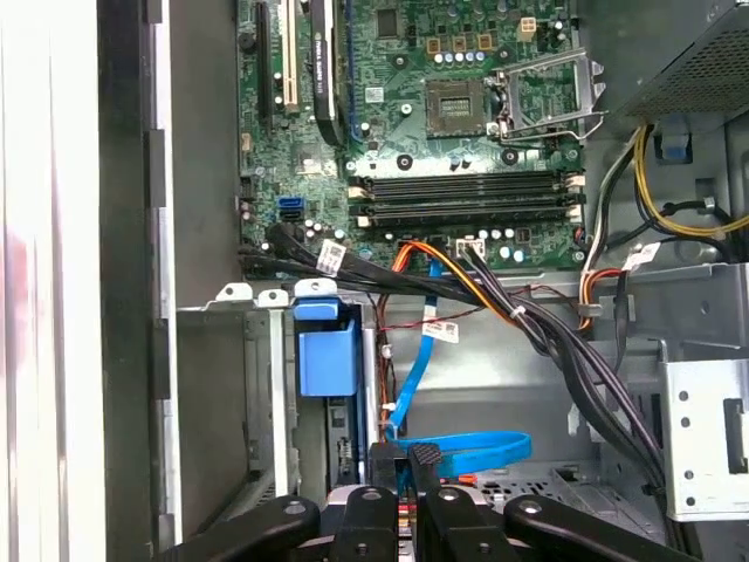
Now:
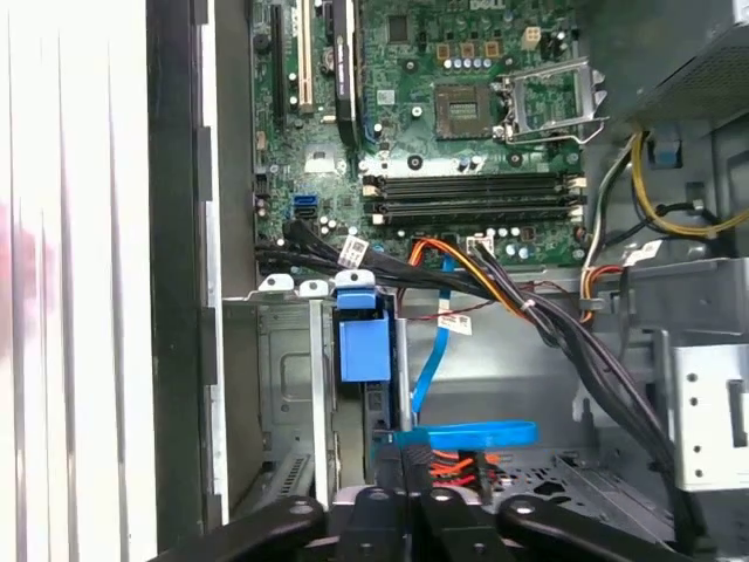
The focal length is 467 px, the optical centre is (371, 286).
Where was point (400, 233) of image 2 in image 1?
[388, 236]
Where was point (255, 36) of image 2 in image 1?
[241, 36]
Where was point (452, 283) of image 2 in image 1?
[436, 289]
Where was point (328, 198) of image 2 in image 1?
[315, 200]
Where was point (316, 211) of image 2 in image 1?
[302, 214]
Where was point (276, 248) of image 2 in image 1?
[257, 253]
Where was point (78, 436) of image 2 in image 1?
[68, 441]
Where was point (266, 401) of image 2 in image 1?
[253, 407]
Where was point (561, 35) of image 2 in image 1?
[559, 25]
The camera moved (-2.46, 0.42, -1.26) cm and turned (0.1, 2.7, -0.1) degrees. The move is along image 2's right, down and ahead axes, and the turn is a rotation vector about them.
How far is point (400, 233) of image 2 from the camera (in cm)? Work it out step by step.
In image 1: (388, 236)
Lens distortion: small
Without the rotation = (388, 236) rotated by (-0.1, -2.7, 0.1) degrees = (366, 237)
Shift in x = 366 - 400 = -34 px
Pixels from centre = 366 - 371 = -5 px
Depth = (focal length * move right - pixels from centre * move ahead) / shift = (467 * (-2.46) - (-5) * (-1.26)) / (-34) = (-1148.82 - 6.3) / (-34) = -1155.12 / (-34) = 34.0 cm
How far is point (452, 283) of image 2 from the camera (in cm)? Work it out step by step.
In image 1: (436, 289)
Lens distortion: small
Without the rotation = (436, 289) rotated by (-0.1, -2.7, 0.1) degrees = (414, 290)
Shift in x = 414 - 452 = -38 px
Pixels from centre = 414 - 371 = 43 px
Depth = (focal length * move right - pixels from centre * move ahead) / shift = (467 * (-2.46) - 43 * (-1.26)) / (-38) = (-1148.82 - (-54.18)) / (-38) = -1094.64 / (-38) = 28.8 cm
